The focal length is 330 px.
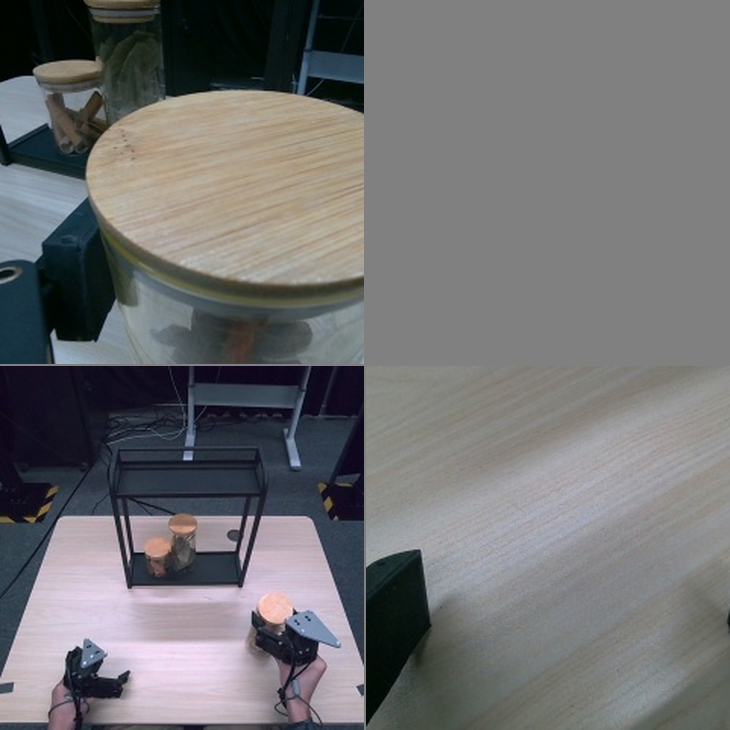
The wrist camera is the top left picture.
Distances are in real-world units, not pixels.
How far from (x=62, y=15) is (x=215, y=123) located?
1.697m

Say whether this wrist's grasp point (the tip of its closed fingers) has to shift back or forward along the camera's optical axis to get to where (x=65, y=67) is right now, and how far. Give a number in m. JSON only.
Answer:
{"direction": "forward", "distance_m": 0.235}

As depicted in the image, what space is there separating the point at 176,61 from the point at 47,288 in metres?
1.810

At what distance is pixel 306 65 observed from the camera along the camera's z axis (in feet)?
6.052

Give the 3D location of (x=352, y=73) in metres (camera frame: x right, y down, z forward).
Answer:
(0.962, -0.612, 1.775)

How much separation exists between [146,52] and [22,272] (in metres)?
0.274

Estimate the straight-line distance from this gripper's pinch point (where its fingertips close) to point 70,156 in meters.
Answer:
0.299

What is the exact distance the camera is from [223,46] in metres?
2.242

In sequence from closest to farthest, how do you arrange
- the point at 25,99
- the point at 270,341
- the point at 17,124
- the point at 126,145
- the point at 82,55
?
the point at 270,341
the point at 126,145
the point at 17,124
the point at 25,99
the point at 82,55

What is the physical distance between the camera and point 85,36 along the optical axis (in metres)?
1.674

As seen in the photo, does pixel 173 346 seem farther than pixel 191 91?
No

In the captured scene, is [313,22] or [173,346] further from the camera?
[313,22]

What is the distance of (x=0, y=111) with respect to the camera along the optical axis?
0.534 metres

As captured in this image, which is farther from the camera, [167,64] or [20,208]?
[167,64]

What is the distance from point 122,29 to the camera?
0.287 meters

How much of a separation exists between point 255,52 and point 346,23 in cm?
59.8

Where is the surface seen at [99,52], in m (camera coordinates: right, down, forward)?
(-0.076, -0.120, 0.311)

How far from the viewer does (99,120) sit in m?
0.366

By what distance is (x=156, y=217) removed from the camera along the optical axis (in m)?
0.056

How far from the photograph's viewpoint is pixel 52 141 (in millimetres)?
405

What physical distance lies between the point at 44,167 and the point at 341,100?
2199 mm

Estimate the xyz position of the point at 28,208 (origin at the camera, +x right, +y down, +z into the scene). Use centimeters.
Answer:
(-14.7, 2.6, 32.9)

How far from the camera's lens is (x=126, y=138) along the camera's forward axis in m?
0.077

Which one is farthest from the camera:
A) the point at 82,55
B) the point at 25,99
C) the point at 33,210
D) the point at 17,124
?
the point at 82,55

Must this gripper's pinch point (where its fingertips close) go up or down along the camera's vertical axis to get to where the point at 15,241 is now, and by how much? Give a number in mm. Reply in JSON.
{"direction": "down", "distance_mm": 45}

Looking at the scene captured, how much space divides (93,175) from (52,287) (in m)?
0.025

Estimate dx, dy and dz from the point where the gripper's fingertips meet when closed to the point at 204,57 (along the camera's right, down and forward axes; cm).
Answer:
(12.7, -81.6, 201.3)
